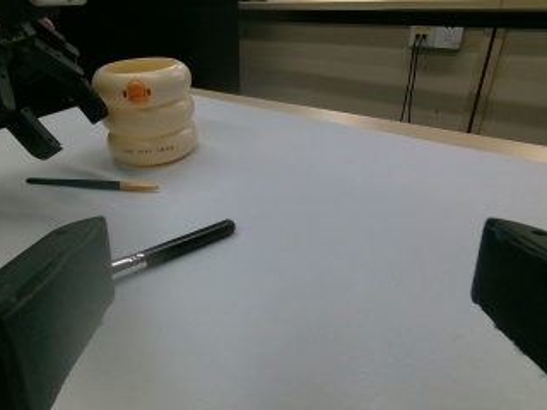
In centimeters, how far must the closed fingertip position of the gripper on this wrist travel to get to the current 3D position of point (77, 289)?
6.0

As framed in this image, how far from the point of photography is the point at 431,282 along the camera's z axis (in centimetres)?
24.2

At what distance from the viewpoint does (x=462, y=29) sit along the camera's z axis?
1273mm

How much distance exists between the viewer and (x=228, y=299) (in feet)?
0.77

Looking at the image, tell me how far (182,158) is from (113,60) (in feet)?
2.49

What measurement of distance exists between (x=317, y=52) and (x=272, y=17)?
354 millimetres

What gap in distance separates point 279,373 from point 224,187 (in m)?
0.20

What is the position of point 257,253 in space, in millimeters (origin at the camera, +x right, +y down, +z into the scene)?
(-12, 36, 272)

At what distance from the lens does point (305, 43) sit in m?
1.58

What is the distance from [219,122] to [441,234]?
33.5 centimetres

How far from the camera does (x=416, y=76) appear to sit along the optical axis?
142.0 cm

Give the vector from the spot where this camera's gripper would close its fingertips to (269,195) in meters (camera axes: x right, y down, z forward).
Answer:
(-0.008, -0.015, 0.228)

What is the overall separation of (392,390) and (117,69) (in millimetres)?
400

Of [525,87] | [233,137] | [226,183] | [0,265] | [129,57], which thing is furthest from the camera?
[525,87]

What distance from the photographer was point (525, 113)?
1.32 metres

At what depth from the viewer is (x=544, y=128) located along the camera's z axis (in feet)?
4.31

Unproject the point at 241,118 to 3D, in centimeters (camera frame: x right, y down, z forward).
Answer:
(-4.5, -12.1, 51.9)

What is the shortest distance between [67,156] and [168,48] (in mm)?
863

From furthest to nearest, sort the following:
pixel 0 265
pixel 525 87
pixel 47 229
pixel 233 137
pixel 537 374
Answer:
1. pixel 525 87
2. pixel 233 137
3. pixel 47 229
4. pixel 0 265
5. pixel 537 374

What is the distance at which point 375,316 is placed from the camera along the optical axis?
219 mm

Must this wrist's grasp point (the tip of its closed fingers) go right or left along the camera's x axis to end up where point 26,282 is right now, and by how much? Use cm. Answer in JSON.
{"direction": "left", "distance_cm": 4.5}

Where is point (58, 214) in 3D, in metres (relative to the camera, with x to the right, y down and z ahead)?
(-0.192, 0.008, 0.324)

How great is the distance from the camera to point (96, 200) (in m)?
0.34

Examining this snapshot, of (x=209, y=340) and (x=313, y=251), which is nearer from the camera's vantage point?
(x=209, y=340)

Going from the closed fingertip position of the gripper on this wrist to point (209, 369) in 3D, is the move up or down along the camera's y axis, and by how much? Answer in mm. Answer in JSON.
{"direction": "down", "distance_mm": 80}

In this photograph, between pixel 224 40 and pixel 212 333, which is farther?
pixel 224 40
